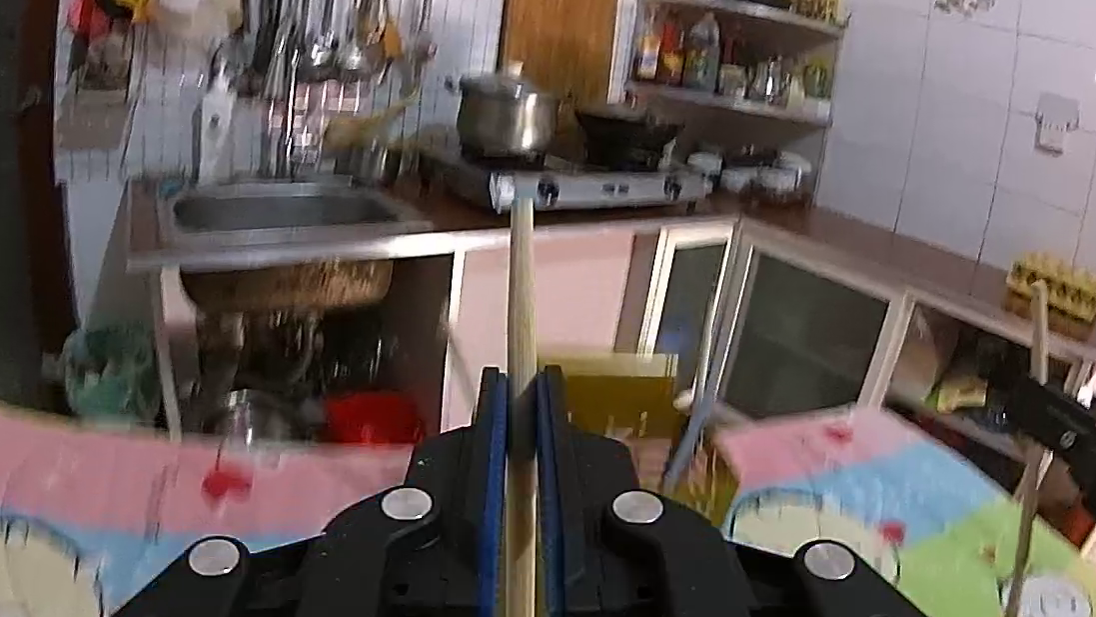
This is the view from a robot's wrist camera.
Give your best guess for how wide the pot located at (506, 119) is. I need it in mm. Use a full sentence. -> To fit around the pot located at (506, 119), the fingers should spread 230 millimeters.
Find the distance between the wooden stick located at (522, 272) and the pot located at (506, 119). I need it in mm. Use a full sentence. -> The estimated distance from the pot located at (506, 119) to the wooden stick located at (522, 272) is 1283 millimeters.
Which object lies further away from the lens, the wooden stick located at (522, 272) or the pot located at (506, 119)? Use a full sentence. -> Of the wooden stick located at (522, 272) and the pot located at (506, 119), the more distant from the viewpoint is the pot.
